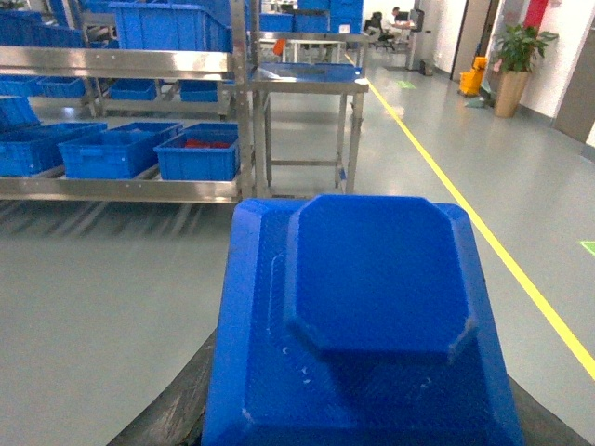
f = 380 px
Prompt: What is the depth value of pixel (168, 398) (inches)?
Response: 2.6 in

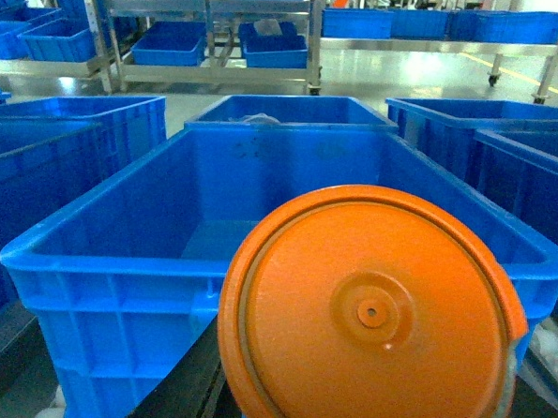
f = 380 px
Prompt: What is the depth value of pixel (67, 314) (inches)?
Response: 8.4 in

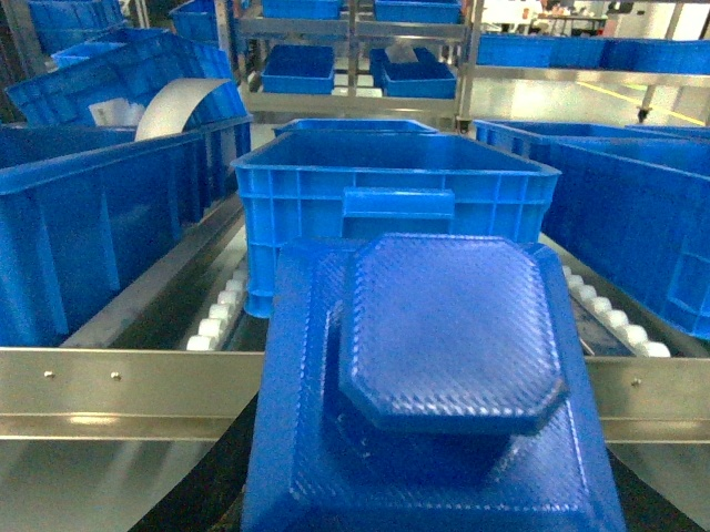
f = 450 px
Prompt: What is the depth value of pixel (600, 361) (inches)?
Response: 15.9 in

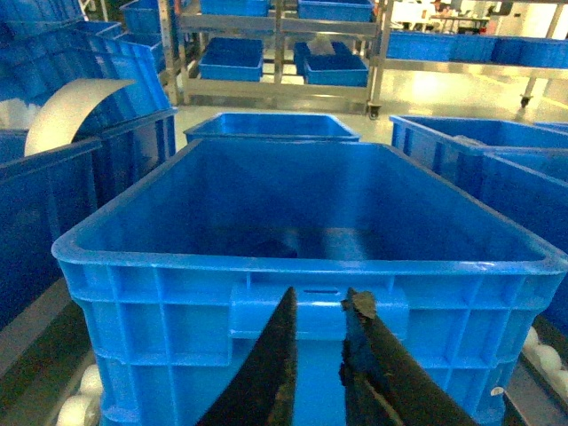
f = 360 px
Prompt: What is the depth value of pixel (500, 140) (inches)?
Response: 40.2 in

